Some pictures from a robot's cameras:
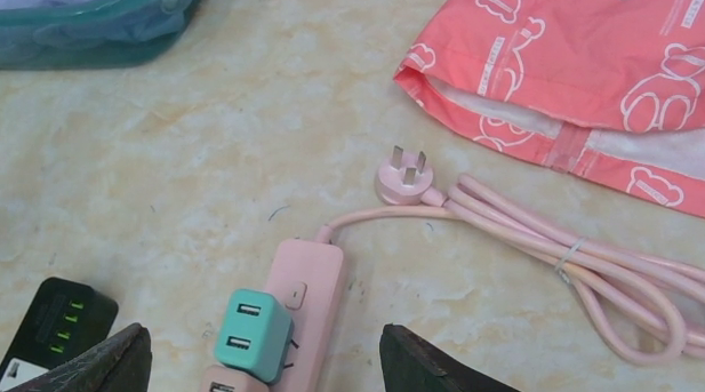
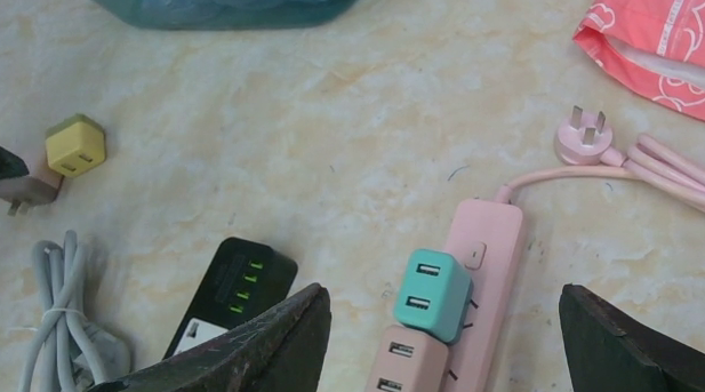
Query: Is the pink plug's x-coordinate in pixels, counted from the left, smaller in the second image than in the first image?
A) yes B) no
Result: B
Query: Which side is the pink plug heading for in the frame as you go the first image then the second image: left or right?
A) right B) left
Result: A
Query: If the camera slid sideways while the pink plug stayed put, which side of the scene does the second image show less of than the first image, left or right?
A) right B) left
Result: A
